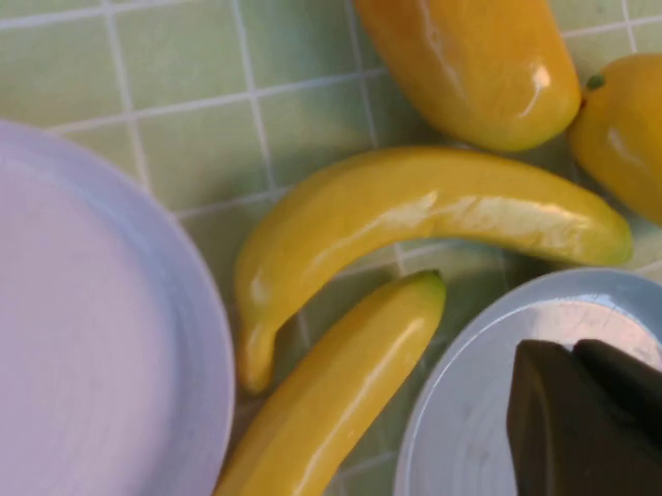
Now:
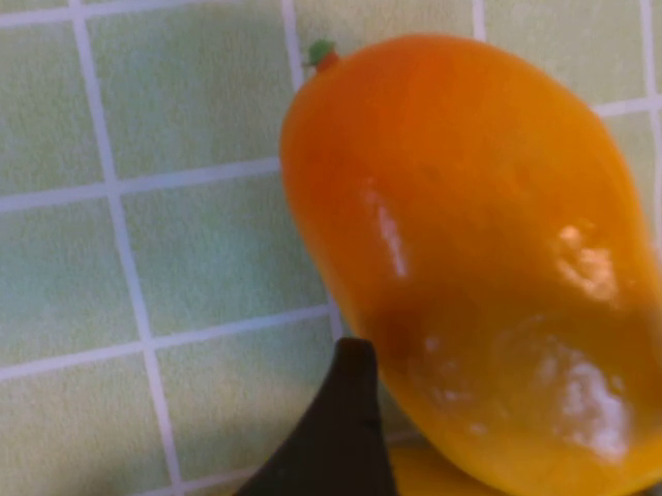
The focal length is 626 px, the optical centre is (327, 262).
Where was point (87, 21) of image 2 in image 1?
out of view
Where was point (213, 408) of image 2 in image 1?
[294, 138]
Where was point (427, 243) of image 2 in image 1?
out of view
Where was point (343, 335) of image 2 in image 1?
[369, 92]
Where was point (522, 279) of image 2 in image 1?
out of view
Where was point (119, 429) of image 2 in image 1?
[237, 149]
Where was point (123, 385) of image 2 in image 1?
[238, 120]
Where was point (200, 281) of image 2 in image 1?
[279, 54]
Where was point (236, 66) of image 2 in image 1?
out of view
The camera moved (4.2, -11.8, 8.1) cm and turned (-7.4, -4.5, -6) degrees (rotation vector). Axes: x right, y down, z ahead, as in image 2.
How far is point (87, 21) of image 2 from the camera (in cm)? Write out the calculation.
In image 1: out of view, so can't triangulate
Depth ≈ 14.1 cm
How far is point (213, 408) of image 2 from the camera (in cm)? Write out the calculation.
In image 1: (294, 138)
Lens distortion: small
With the camera's turn undone = (294, 138) rotated by (7.4, 4.5, 6) degrees = (361, 51)
Parallax in y = 51 - 408 = -357 px
Pixels from centre = 51 - 262 = -211 px
Depth = (focal length · move down - pixels from centre · move ahead) / parallax = (626 · (-11.8) - (-211) · 8.1) / (-357) = (-7386.8 - (-1709.1)) / (-357) = -5677.7 / (-357) = 15.9 cm
